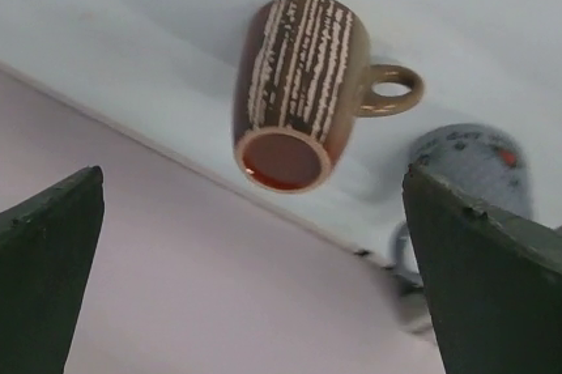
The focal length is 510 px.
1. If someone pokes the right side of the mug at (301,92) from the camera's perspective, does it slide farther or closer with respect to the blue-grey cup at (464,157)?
farther
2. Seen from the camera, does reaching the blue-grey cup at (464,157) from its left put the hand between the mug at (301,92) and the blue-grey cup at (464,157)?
yes
